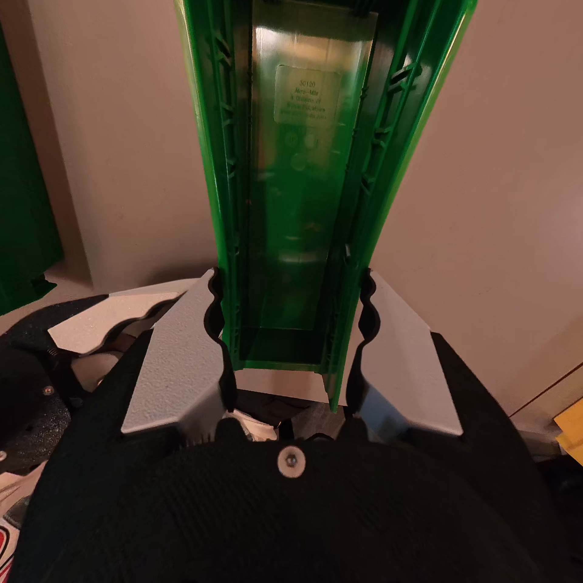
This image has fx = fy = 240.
Q1. Measure the surface at (178, 385) to the surface at (420, 308), straight line.
A1. 316 millimetres.

Q2. Can you tell if the surface at (547, 186) is more than 600 millimetres away from the camera?
A2. No.

Q3. How far away does the surface at (154, 267) sit from the point where this was shot?
A3. 279 millimetres.

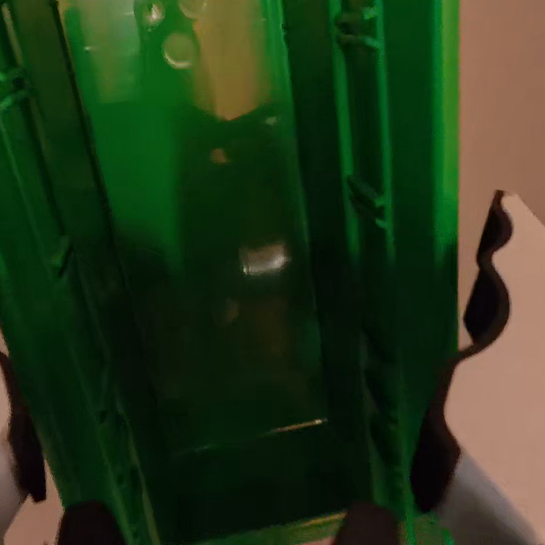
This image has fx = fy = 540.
Q4. Measure the surface at (316, 404) to the surface at (155, 211), straight line.
A4. 106 millimetres.

Q5. Can you tell if the surface at (316, 404) is more than 130 millimetres away from the camera?
A5. Yes.

Q6. How far away does the surface at (155, 211) sit from the point where this was shot?
A6. 188 millimetres.

